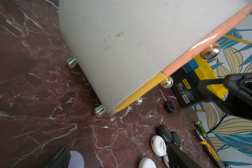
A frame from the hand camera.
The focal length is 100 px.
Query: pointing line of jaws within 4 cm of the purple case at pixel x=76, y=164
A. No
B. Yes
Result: A
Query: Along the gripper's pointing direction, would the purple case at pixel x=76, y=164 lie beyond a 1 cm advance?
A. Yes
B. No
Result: A
